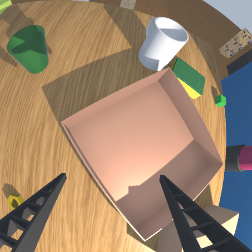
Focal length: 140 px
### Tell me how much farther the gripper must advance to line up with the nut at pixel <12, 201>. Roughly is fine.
2 in ahead.

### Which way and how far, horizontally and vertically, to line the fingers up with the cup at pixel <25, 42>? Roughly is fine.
Move 8 in to the left and 8 in up.

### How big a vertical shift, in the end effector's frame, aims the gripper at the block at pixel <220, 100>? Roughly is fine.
Roughly 2 in up.

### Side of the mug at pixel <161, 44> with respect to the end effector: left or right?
Going by the photo, right.

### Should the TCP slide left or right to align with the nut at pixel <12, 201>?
For the nut at pixel <12, 201>, it's left.

